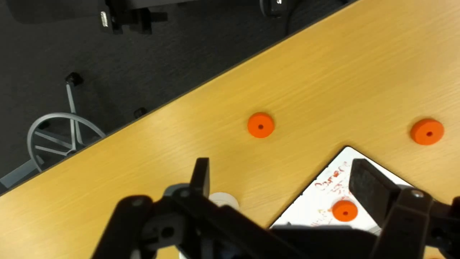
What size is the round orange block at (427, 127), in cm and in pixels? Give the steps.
Physical span ≈ 3.8 cm
Endpoints: (427, 118), (427, 145)
Span in the image = 145 - 118 = 27 px
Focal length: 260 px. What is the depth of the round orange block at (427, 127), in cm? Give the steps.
Distance from the camera = focal length · physical span / span in the image = 260 · 3.8 / 27 = 36.6 cm
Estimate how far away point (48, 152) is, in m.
1.656
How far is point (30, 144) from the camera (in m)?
1.470
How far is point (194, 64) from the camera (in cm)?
140.6
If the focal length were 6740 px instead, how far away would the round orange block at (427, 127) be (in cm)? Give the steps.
Distance from the camera = focal length · physical span / span in the image = 6740 · 3.8 / 27 = 948.6 cm
